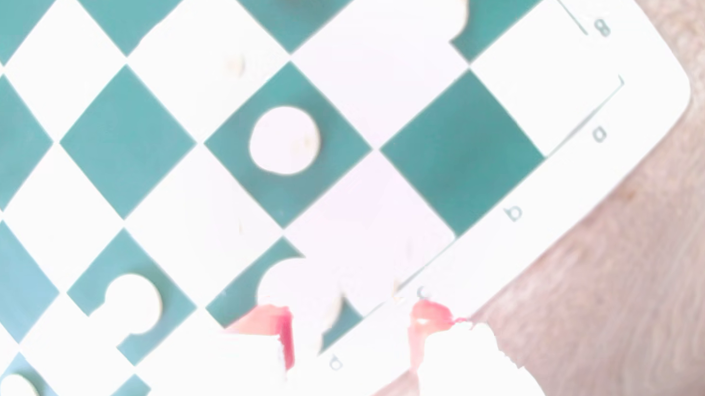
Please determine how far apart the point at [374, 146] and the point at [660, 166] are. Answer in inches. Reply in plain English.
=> Measured in 3D, the distance from the point at [374, 146] to the point at [660, 166] is 3.8 in.
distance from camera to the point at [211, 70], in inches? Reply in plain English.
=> In this image, the depth of the point at [211, 70] is roughly 6.7 in.
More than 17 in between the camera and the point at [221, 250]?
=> no
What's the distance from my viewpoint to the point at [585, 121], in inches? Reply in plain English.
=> The camera is separated from the point at [585, 121] by 6.8 in.
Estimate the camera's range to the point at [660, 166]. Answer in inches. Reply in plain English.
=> From the look of it, the point at [660, 166] is 6.9 in from the camera.
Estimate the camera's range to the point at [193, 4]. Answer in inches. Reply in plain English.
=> The distance from the camera to the point at [193, 4] is 6.7 in.
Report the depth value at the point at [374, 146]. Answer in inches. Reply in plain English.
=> The point at [374, 146] lies at roughly 6.9 in from the camera.
